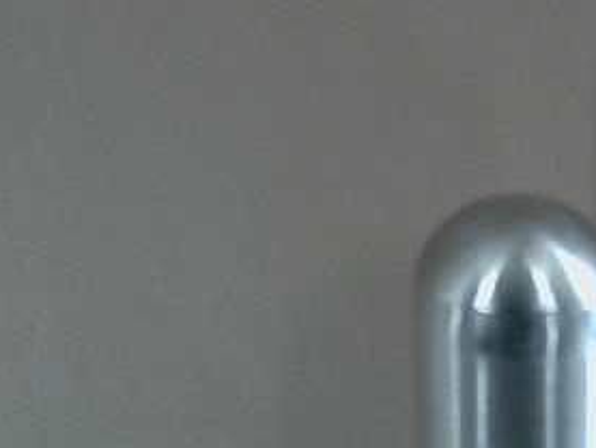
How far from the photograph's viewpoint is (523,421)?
0.144 meters

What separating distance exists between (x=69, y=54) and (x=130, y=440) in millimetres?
70

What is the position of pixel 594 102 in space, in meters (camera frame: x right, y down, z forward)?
(0.044, -0.018, 0.143)

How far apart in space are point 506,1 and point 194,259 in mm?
65

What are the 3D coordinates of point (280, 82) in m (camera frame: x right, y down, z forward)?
(-0.002, -0.021, 0.150)

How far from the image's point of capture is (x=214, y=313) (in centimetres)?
16.9

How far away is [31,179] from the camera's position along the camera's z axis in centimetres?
16.5

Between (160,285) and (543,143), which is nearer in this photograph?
(543,143)

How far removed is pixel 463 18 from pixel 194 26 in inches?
1.54

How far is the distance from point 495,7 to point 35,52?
69 mm

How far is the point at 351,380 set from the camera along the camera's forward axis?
6.69 inches

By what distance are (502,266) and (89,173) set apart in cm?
6.6

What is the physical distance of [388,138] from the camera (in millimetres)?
151

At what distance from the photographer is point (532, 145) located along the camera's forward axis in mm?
148

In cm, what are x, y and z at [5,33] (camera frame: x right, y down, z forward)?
(-4.3, -2.8, 15.5)

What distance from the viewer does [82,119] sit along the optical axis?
0.159 meters

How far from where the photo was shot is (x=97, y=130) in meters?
0.159

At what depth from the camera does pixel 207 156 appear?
6.19 inches

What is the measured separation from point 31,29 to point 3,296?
0.047m
